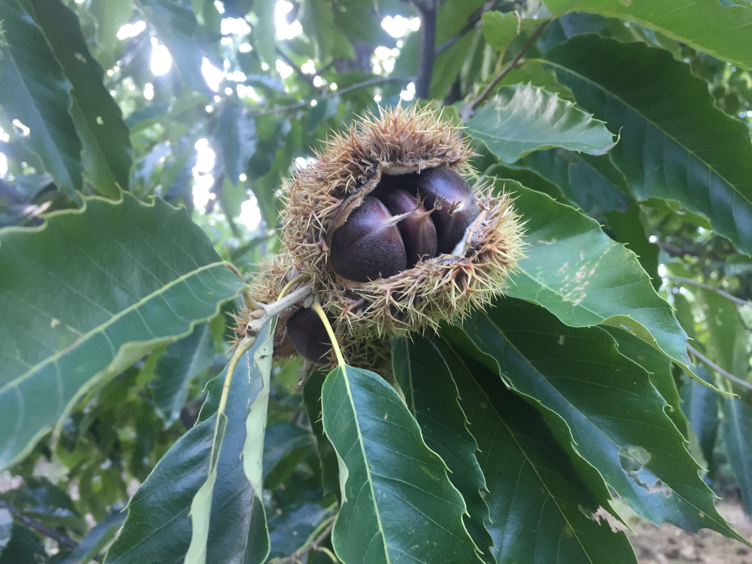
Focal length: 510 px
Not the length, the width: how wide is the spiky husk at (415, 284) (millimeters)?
Approx. 69 millimetres.
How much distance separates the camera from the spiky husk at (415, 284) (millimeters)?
Approx. 150 millimetres.
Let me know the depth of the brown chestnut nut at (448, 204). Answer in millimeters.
Approx. 162 millimetres.
